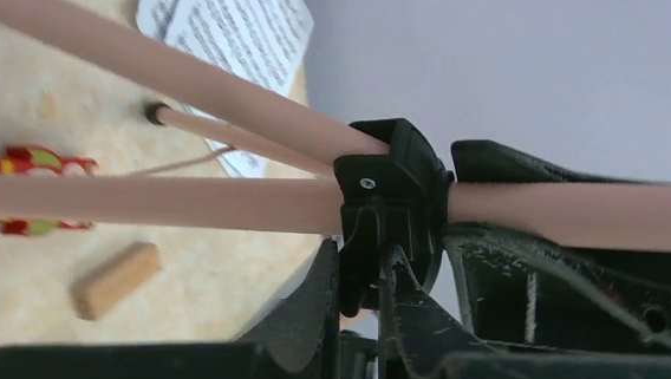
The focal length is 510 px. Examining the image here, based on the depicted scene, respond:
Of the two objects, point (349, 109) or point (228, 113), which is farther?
point (349, 109)

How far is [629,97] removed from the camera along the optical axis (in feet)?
2.122

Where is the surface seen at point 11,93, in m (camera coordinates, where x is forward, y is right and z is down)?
(0.320, -0.198, -0.059)

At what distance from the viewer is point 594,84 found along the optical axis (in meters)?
0.657

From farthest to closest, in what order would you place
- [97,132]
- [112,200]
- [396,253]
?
[97,132], [112,200], [396,253]

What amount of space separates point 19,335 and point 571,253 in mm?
330

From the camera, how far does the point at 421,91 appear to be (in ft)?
2.421

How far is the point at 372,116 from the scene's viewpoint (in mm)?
774

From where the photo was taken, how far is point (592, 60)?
0.649 meters

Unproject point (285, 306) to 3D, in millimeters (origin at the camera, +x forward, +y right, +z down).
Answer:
(96, -9, 22)

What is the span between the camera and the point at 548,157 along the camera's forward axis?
0.703 metres

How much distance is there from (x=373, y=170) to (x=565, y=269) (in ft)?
0.216

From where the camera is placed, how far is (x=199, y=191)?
18.7 cm

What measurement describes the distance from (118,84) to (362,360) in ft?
1.108

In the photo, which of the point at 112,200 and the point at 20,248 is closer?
the point at 112,200

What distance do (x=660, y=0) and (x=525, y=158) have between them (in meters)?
0.611

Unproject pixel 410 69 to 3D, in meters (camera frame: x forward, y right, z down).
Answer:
(0.734, 0.109, -0.174)

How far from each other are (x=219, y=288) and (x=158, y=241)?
0.358ft

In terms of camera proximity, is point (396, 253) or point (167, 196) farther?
point (167, 196)

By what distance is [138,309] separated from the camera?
42.5cm

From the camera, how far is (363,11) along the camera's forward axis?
0.731m

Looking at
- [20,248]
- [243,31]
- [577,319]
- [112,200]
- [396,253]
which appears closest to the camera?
[396,253]
